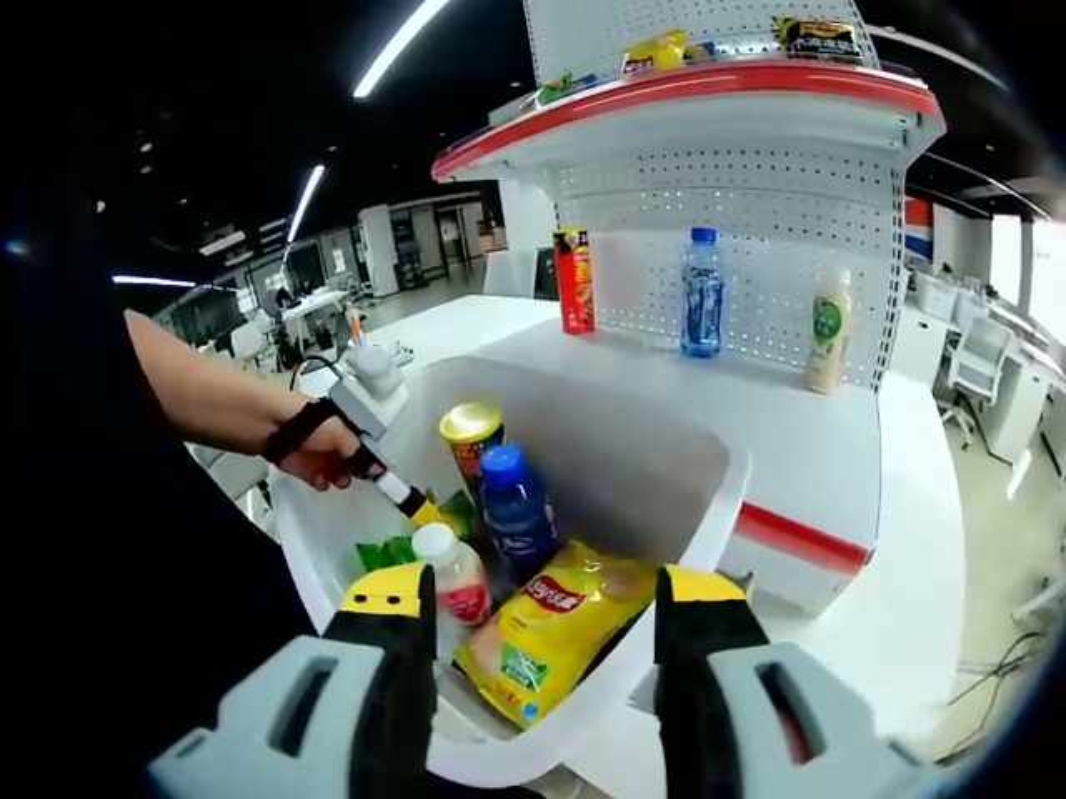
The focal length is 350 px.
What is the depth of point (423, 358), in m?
1.195
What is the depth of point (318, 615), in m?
0.149
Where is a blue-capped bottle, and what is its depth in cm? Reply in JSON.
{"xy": [702, 282], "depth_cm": 46.8}
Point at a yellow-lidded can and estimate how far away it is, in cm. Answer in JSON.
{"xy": [472, 428], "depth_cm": 35.8}
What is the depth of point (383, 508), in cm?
43.7
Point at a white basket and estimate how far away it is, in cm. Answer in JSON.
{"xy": [645, 483], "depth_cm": 31.8}
